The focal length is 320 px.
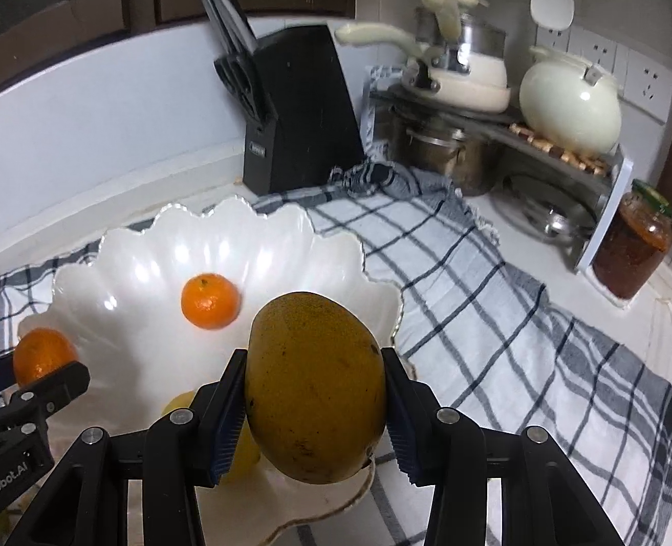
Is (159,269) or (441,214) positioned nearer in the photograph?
(159,269)

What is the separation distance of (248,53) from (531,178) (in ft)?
1.458

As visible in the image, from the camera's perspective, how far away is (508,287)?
0.944 ft

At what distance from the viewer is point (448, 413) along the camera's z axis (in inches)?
2.92

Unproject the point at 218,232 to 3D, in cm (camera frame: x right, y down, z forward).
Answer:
(-10.7, -3.7, 27.3)

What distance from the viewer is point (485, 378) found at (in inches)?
8.88

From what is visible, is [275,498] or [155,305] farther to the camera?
[155,305]

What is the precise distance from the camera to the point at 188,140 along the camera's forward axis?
1.264 ft

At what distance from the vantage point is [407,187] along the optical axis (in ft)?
1.379

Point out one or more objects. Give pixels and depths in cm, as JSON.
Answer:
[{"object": "mango", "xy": [317, 387], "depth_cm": 8.5}, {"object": "checked cloth", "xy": [514, 330], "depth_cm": 25.6}]

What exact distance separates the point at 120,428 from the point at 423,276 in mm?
302

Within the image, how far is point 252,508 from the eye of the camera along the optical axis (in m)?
0.122

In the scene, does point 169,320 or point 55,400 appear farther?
point 169,320

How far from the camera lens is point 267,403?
3.30 inches

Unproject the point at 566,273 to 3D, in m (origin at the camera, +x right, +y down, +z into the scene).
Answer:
(0.306, 0.000, 0.336)

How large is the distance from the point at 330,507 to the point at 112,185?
1.460ft

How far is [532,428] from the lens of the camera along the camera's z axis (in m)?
0.065

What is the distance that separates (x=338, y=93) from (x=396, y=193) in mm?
155
